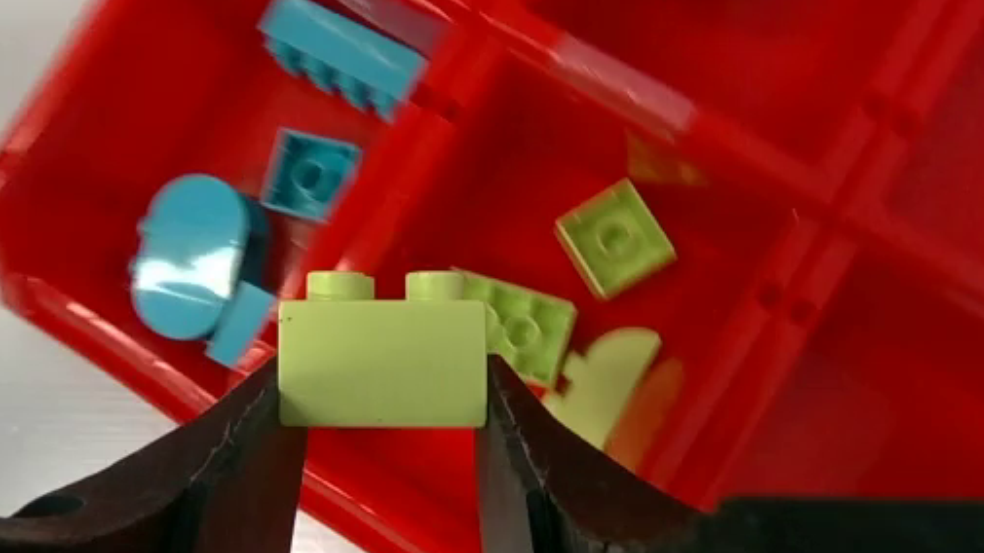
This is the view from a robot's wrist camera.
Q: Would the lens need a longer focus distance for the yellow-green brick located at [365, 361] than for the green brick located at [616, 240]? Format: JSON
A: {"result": "no"}
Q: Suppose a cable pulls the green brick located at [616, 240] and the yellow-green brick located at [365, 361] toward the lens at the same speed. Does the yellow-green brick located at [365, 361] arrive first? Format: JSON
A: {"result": "yes"}
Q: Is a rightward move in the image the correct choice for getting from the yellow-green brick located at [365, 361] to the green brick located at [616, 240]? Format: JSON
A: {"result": "yes"}
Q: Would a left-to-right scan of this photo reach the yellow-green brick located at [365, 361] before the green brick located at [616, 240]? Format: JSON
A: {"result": "yes"}
